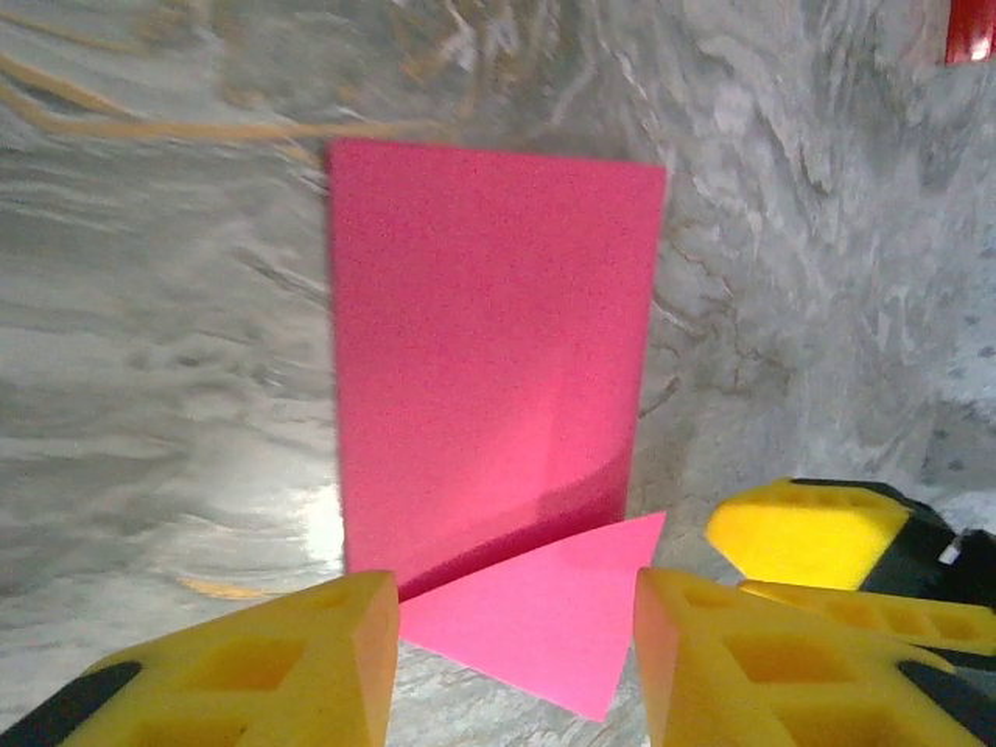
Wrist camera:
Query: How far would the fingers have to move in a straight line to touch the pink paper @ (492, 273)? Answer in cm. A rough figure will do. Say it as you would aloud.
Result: seven centimetres
